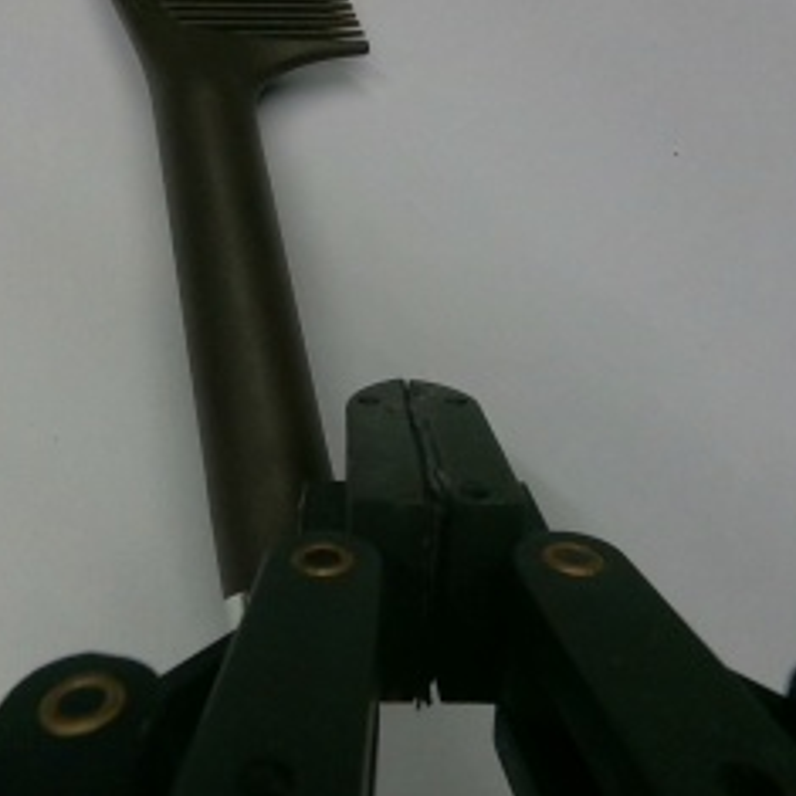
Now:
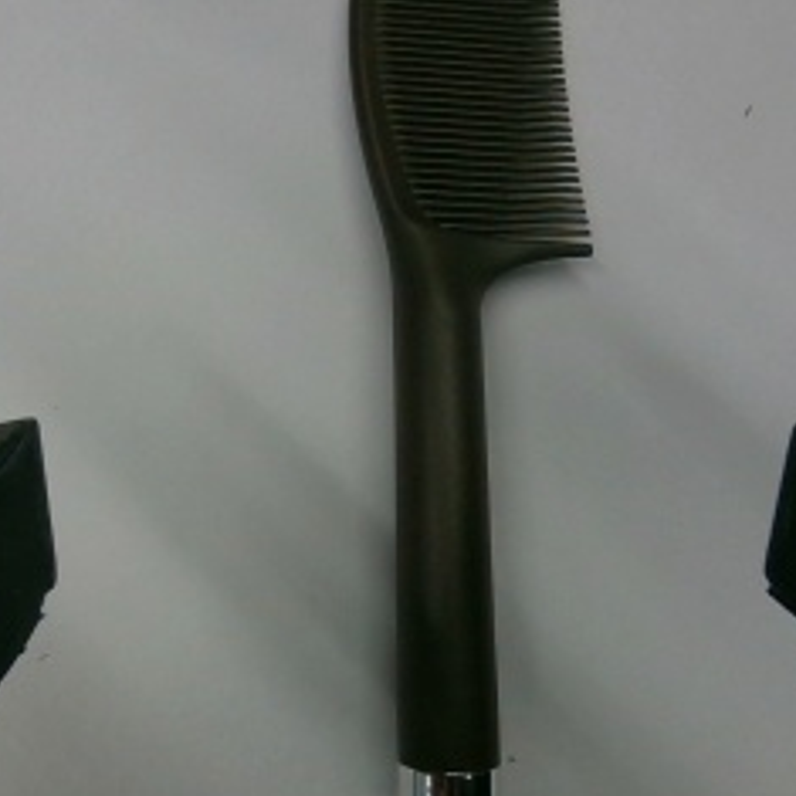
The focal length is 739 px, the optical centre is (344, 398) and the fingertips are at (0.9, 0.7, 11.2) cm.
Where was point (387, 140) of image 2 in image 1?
out of view
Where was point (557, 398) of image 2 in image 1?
[347, 208]
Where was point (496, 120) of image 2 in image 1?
out of view
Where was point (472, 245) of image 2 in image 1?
[233, 44]
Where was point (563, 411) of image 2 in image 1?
[355, 221]
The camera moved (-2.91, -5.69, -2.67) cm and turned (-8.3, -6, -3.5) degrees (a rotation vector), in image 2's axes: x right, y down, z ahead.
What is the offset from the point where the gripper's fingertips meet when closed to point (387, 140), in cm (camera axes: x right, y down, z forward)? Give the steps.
Same point in image 1: out of view, so can't triangulate
Depth ≈ 16.4 cm
Right of the camera = (x - centre x) × depth / focal length = (387 - 344) × 16.4 / 739 = 1.0 cm
Down from the camera = (y - centre y) × depth / focal length = (140 - 398) × 16.4 / 739 = -5.7 cm
Offset = (right, down, depth) - fingertips = (1.0, -5.7, 16.4) - (0.9, 0.7, 11.2) = (0.1, -6.4, 5.2) cm
Is that point where the fingertips would close? no
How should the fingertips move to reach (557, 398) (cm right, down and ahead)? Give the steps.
Same point in image 1: (347, 208)
Lens distortion: small
With the camera's turn undone = (347, 208) rotated by (8.3, 6, 3.5) degrees = (443, 90)
Parallax in y = 90 - 398 = -308 px
Pixels from centre = 90 - 398 = -308 px
Depth = (focal length × move down - pixels from centre × move ahead) / parallax = (739 × (-5.69) - (-308) × (-2.67)) / (-308) = (-4204.91 - 822.36) / (-308) = -5027.27 / (-308) = 16.3 cm
Right of the camera = (x - centre x) × depth / focal length = (557 - 344) × 16.3 / 739 = 4.7 cm
Down from the camera = (y - centre y) × depth / focal length = (398 - 398) × 16.3 / 739 = 0.0 cm
Offset = (right, down, depth) - fingertips = (4.7, 0.0, 16.3) - (0.9, 0.7, 11.2) = (3.8, -0.7, 5.1) cm
Is that point where the fingertips would close? no
